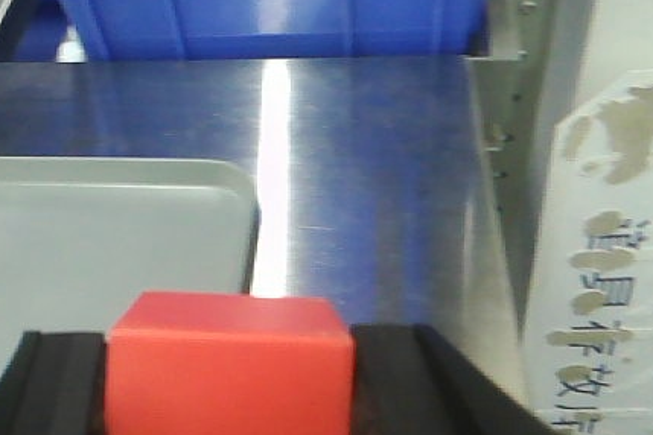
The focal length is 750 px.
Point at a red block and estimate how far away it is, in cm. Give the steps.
Location: (227, 405)
Edges: (106, 428), (348, 434)
Span in pixels = sqrt((348 - 106)**2 + (434 - 428)**2) = 242 px
Real span ~ 3.2 cm
Depth = focal length * real span / span in pixels = 750 * 3.2 / 242 = 9.9 cm
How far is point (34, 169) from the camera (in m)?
0.50
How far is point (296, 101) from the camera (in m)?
0.54
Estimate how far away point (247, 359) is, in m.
0.10
